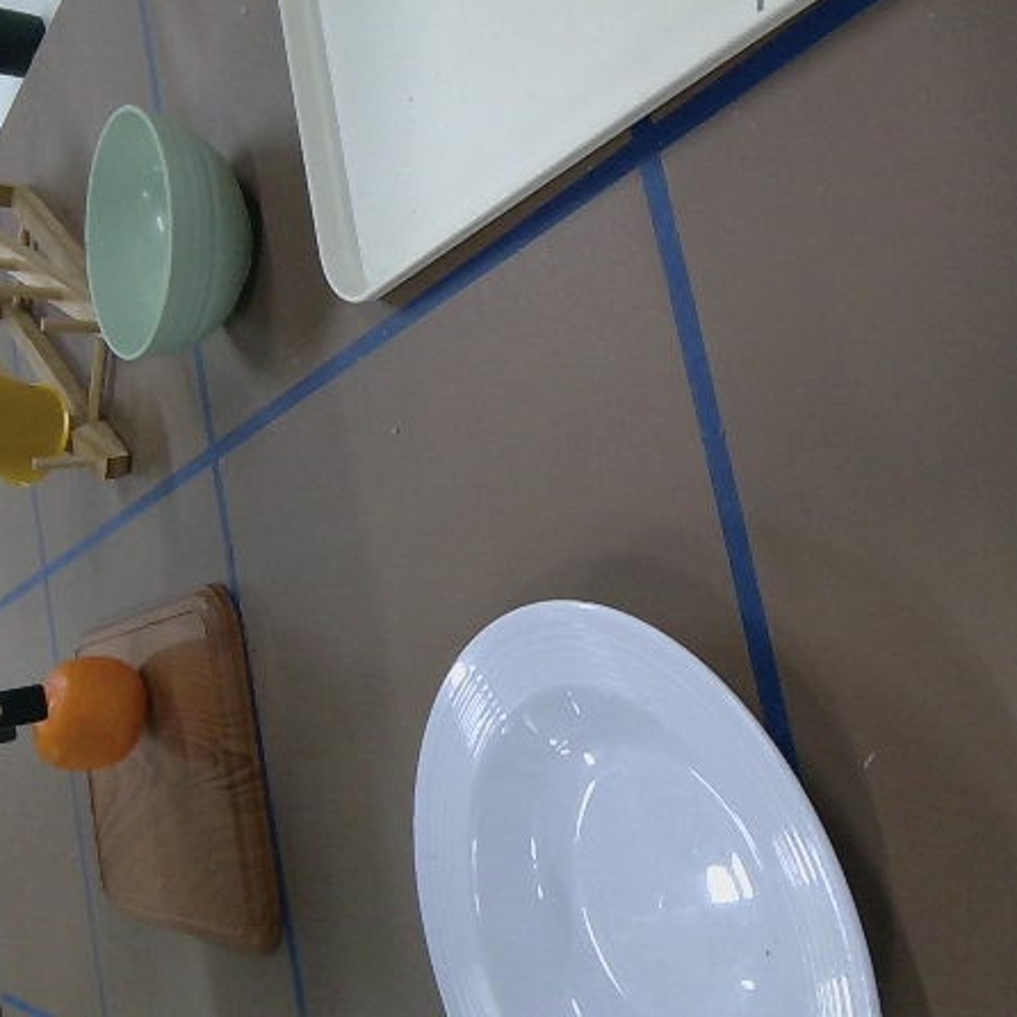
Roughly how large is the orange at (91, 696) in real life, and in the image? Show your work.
Real span ≈ 7.1 cm
Edges: (91, 657), (91, 767)
Apparent span = 767 − 657 = 110 px
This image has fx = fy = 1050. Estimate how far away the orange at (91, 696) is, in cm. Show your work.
Depth = focal length × real span / apparent span = 1050 × 7.1 / 110 = 67.8 cm
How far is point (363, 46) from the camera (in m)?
0.482
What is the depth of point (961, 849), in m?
0.288
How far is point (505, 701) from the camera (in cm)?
38.6
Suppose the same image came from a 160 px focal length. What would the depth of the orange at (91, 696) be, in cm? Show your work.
Depth = focal length × real span / apparent span = 160 × 7.1 / 110 = 10.3 cm
